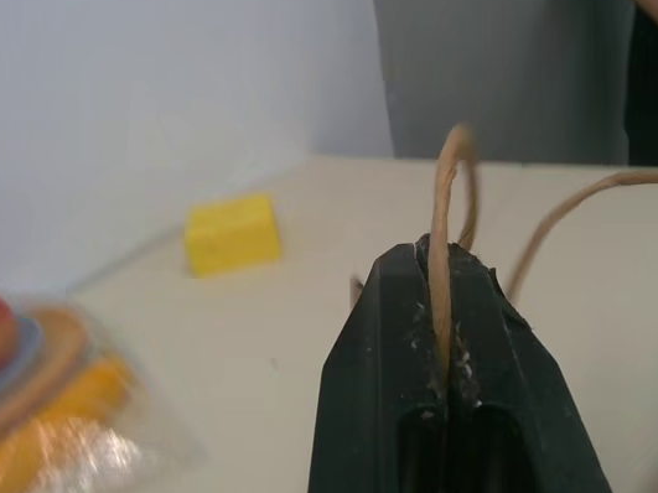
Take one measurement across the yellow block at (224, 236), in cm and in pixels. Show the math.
True size ≈ 9.9 cm
Edges: (185, 244), (276, 226)
Size in the image = √((276 - 185)² + (244 - 226)²) = 93 px
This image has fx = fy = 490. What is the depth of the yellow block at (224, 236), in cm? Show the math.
Depth = focal length · true size / size in the image = 490 · 9.9 / 93 = 52.2 cm
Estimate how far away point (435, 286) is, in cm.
7.2
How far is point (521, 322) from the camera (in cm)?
6.9
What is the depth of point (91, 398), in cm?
34.5
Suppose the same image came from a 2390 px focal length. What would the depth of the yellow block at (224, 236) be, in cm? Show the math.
Depth = focal length · true size / size in the image = 2390 · 9.9 / 93 = 254.4 cm
